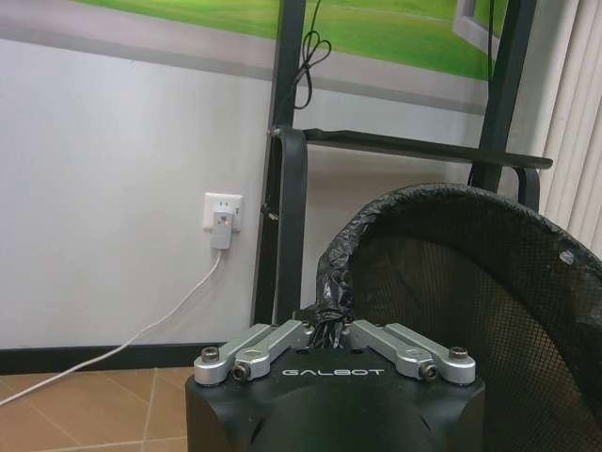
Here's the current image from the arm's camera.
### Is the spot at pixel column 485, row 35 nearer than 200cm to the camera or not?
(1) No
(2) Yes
(2) Yes

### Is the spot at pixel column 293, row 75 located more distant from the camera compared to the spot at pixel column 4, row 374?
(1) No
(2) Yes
(1) No

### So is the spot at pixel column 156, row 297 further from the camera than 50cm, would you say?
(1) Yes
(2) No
(1) Yes

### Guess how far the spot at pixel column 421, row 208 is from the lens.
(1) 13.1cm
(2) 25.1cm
(2) 25.1cm

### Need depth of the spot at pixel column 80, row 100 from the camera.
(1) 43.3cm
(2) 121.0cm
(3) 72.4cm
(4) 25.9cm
(3) 72.4cm

